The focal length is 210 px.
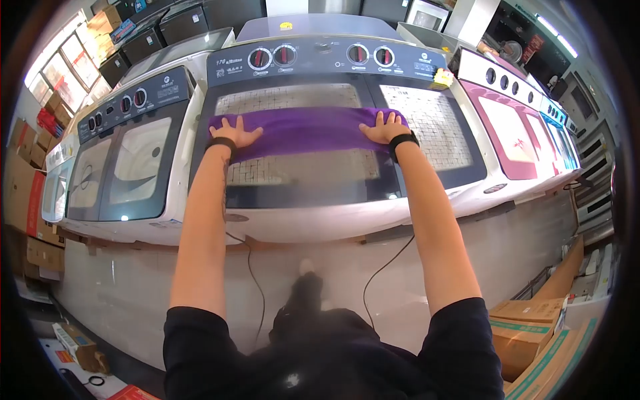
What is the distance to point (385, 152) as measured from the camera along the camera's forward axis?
48.2 centimetres

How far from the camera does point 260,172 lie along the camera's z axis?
45.8 cm

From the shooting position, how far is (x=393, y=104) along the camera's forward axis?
20.92 inches

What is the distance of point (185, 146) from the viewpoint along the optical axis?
1.763 feet

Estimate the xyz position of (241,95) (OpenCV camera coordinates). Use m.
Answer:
(-0.213, -0.296, 0.526)

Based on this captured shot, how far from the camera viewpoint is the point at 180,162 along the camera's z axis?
51.4 centimetres

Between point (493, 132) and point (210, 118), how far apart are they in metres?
0.908

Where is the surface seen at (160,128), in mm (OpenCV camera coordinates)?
(-533, -233, 535)

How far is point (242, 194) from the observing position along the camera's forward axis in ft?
1.702

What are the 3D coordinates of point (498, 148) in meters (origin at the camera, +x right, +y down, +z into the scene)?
(0.622, -0.160, 0.462)

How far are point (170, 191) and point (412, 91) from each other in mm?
797

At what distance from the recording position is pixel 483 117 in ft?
1.637

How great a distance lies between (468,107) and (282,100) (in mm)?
659

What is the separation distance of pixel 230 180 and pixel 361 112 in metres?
0.379

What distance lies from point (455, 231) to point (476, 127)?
571 millimetres

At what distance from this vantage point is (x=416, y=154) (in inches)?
12.00

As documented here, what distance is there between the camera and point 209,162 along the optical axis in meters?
0.299
